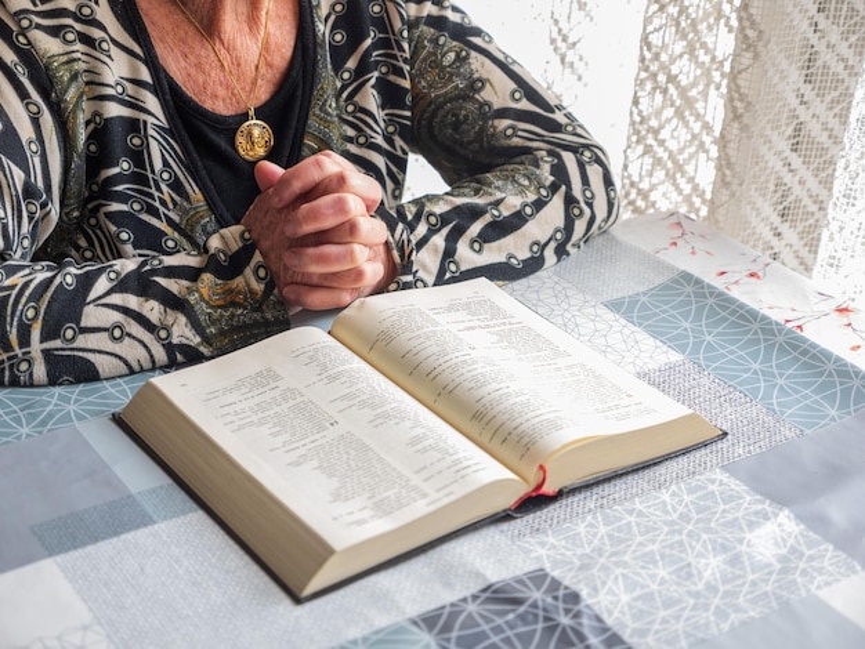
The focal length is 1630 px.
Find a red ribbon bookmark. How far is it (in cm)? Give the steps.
Location: (536, 489)
Endpoints: (511, 508), (546, 478)
Apparent size = √((546 − 511)² + (508 − 478)²) = 46 px
Real size ≈ 2.8 cm
Depth = focal length × real size ÷ apparent size = 1630 × 2.8 ÷ 46 = 99.2 cm
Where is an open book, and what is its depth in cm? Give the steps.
Location: (397, 428)
Endpoints: (156, 453), (716, 428)
Apparent size = √((716 − 156)² + (453 − 428)²) = 561 px
Real size ≈ 34.9 cm
Depth = focal length × real size ÷ apparent size = 1630 × 34.9 ÷ 561 = 101.4 cm
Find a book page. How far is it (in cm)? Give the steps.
Location: (332, 435)
Endpoints: (160, 377), (506, 504)
Apparent size = √((506 − 160)² + (504 − 377)²) = 369 px
Real size ≈ 22.5 cm
Depth = focal length × real size ÷ apparent size = 1630 × 22.5 ÷ 369 = 99.4 cm
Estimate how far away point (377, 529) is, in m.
0.927
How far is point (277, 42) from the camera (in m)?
1.365
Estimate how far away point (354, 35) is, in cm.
139.3
